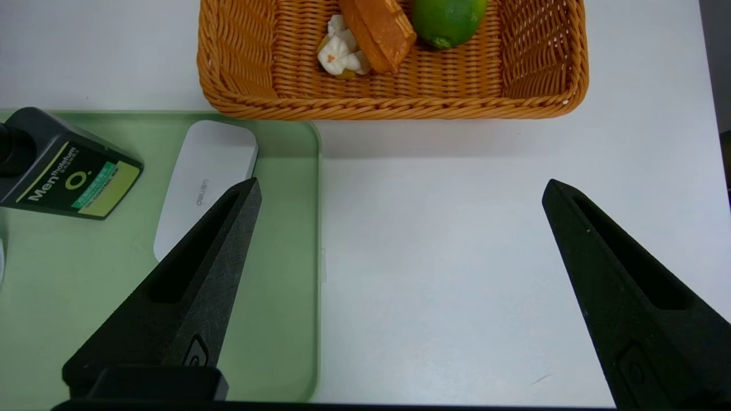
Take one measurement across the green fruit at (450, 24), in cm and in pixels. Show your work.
True size ≈ 5.7 cm
Endpoints: (413, 24), (480, 24)
Size in the image = 480 − 413 = 67 px
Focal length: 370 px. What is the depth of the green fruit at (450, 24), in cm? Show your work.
Depth = focal length × true size ÷ size in the image = 370 × 5.7 ÷ 67 = 31.5 cm
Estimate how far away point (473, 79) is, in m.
0.357
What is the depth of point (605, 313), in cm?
8.5
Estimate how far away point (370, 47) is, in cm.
29.0
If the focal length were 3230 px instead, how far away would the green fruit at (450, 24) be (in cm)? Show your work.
Depth = focal length × true size ÷ size in the image = 3230 × 5.7 ÷ 67 = 274.8 cm
